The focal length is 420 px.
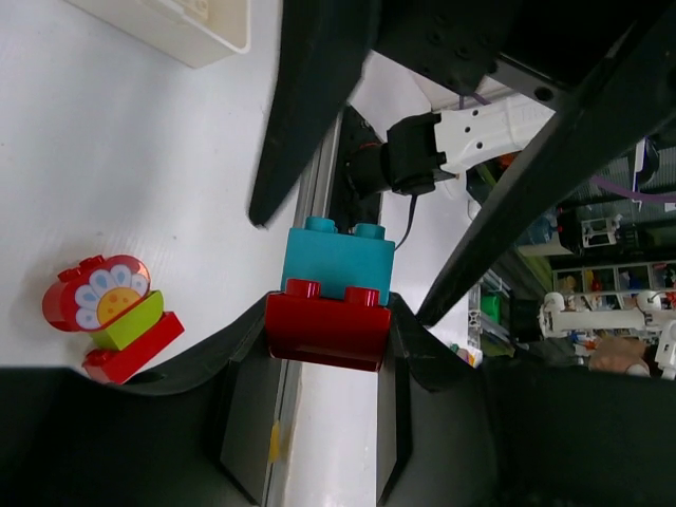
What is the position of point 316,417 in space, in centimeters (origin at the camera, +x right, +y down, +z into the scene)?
(-2.5, 18.3, 47.1)

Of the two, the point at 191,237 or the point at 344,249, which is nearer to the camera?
the point at 344,249

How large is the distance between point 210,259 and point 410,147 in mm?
260

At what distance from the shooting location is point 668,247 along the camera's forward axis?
428.5 cm

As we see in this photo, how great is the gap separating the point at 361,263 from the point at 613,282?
561.7 cm

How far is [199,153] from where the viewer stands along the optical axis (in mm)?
388

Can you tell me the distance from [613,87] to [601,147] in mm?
12

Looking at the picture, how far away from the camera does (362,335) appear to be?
108 mm

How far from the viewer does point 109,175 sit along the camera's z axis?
0.319 m

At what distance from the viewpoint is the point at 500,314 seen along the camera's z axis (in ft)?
3.409

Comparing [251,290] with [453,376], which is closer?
[453,376]

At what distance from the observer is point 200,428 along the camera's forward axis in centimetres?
6.5

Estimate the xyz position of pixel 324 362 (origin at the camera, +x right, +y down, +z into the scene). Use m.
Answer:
(-0.004, 0.029, 0.116)

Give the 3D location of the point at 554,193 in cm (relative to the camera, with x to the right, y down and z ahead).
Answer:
(5.0, -1.5, 9.5)

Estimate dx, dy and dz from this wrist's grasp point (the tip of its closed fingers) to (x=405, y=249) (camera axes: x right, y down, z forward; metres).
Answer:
(0.117, -0.029, 0.541)

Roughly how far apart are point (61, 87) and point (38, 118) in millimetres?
32

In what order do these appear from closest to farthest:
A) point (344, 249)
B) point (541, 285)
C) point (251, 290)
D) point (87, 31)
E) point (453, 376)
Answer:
1. point (453, 376)
2. point (344, 249)
3. point (87, 31)
4. point (251, 290)
5. point (541, 285)

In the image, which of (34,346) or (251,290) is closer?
(34,346)

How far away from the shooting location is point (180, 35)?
34.2 cm

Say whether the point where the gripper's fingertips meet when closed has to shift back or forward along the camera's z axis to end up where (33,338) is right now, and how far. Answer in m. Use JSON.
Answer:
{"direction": "forward", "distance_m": 0.119}

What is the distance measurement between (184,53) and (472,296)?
30.27 inches

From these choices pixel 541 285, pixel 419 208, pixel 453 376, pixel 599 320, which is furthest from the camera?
pixel 541 285

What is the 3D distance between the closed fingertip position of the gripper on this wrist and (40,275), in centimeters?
23.1

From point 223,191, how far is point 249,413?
0.338 m

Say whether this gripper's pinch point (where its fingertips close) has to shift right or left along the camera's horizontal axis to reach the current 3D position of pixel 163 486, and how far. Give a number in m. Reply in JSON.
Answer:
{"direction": "left", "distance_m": 0.019}

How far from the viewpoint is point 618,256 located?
178.24 inches

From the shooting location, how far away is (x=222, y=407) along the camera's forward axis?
7.6 centimetres
